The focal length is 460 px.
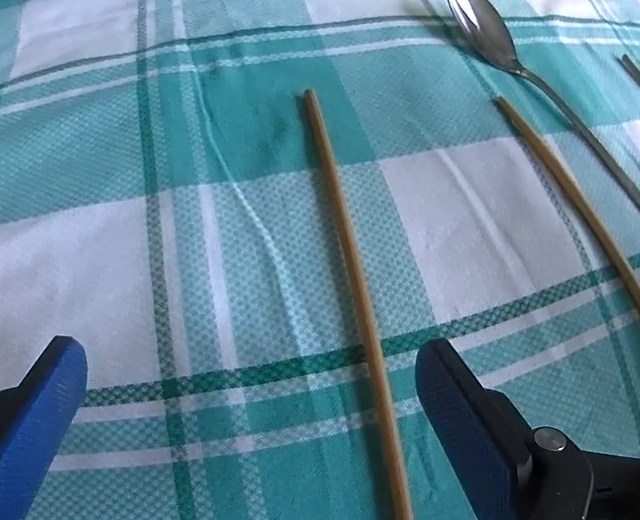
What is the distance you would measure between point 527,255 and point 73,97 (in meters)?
0.227

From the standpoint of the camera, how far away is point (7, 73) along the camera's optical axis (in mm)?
203

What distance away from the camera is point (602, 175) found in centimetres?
21.2

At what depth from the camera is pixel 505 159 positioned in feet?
0.676

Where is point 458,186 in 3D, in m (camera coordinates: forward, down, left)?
(0.197, -0.031, -0.062)

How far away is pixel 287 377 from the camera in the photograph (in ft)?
0.508

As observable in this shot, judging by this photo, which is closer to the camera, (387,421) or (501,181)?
(387,421)

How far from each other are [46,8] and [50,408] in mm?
271

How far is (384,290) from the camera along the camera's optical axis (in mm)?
172

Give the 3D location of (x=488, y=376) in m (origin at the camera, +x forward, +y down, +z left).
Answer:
(0.162, 0.044, -0.064)

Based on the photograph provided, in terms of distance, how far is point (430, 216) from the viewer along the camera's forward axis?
188 mm

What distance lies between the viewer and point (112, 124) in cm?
19.4

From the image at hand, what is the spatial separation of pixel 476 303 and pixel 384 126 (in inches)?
3.60

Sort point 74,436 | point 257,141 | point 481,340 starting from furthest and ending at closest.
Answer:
point 257,141, point 481,340, point 74,436

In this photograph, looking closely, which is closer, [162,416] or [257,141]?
[162,416]

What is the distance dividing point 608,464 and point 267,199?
0.152 metres

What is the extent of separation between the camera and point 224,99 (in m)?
0.206

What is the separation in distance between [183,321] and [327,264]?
0.057 metres

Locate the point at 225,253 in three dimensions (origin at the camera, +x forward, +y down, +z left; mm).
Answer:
(172, -2, 35)

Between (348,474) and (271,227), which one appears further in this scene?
(271,227)

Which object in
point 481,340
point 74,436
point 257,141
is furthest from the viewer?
point 257,141

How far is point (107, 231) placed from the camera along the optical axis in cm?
17.0

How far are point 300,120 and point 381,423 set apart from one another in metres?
0.134
